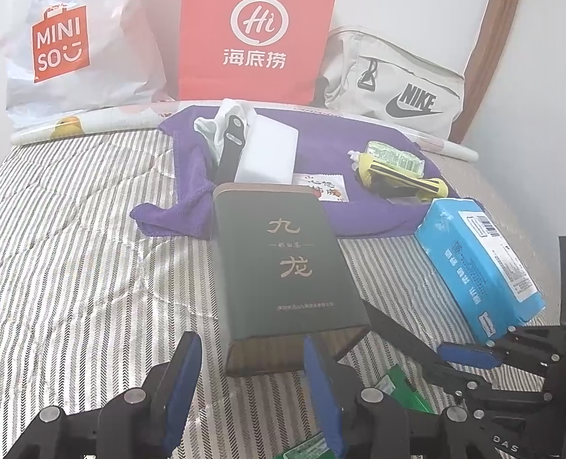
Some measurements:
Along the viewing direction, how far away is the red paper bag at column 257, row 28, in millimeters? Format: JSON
{"result_mm": 365}

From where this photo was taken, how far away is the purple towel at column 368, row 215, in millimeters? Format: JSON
{"result_mm": 268}

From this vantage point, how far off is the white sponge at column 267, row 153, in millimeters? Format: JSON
{"result_mm": 279}

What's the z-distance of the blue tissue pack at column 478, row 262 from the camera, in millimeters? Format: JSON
{"result_mm": 231}

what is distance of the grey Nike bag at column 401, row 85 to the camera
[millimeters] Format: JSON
{"result_mm": 461}

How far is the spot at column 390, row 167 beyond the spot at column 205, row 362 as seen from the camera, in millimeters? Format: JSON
{"result_mm": 149}

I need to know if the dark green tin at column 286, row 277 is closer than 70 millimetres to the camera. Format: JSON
{"result": false}

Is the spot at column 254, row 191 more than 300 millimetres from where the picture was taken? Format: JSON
{"result": false}

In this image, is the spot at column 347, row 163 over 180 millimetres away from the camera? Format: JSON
{"result": true}

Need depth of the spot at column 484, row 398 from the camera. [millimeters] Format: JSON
{"result_mm": 137}

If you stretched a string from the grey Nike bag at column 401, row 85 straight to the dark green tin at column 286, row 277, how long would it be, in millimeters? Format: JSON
{"result_mm": 474}

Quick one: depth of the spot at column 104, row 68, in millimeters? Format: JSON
{"result_mm": 287}

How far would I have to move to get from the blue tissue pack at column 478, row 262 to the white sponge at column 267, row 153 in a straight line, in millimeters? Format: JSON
{"result_mm": 226}

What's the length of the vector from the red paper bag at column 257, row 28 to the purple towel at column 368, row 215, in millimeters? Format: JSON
{"result_mm": 323}

